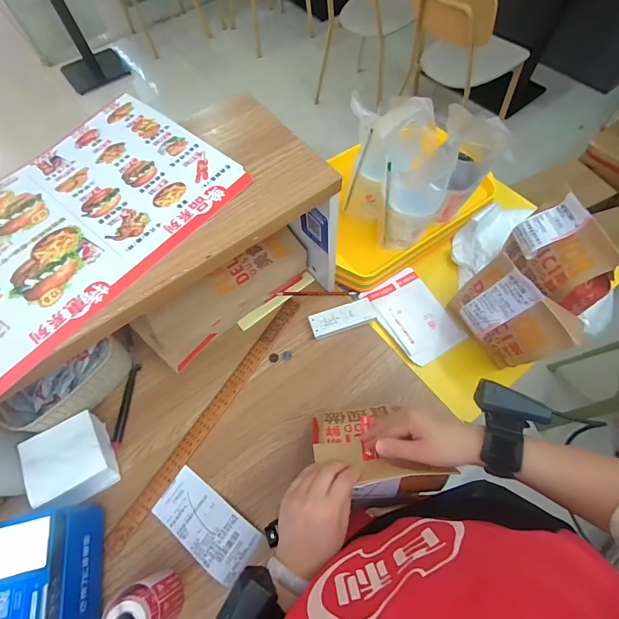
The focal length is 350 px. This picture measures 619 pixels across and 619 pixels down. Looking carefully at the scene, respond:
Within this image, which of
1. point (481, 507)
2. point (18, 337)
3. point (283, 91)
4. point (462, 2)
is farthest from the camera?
point (283, 91)

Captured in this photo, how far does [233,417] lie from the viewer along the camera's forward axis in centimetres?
60.0

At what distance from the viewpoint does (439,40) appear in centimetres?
133.3

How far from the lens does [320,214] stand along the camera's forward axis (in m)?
0.514

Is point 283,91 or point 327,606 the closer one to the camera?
point 327,606

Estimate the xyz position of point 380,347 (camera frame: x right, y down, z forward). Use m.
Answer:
(0.131, 0.069, 0.639)

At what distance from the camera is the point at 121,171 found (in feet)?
1.508

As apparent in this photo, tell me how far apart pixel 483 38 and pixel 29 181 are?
4.922ft

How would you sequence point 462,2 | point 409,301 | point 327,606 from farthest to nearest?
point 462,2, point 409,301, point 327,606

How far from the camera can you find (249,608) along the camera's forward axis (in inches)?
11.34

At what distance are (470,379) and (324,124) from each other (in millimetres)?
2008

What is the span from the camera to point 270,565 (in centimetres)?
34.6

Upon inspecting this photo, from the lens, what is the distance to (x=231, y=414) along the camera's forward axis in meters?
0.602

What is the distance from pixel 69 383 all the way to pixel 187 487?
0.267 metres

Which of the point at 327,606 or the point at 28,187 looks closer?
the point at 327,606

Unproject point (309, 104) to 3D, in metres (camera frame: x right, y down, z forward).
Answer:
(-0.002, -1.254, 2.119)

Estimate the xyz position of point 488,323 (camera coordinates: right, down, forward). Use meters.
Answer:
(0.278, 0.022, 0.539)

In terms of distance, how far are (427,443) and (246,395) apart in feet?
1.113

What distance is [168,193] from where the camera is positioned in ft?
1.441

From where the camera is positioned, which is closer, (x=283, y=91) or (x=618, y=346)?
(x=618, y=346)

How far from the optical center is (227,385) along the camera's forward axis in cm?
61.9

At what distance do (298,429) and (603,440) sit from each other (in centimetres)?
111.4

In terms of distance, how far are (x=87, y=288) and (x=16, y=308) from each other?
80mm
